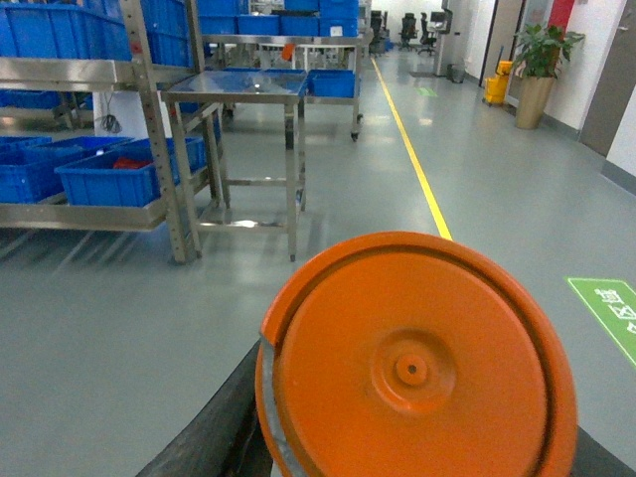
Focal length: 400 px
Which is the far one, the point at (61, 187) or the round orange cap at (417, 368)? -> The point at (61, 187) is further away.
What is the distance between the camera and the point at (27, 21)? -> About 128.4 cm.
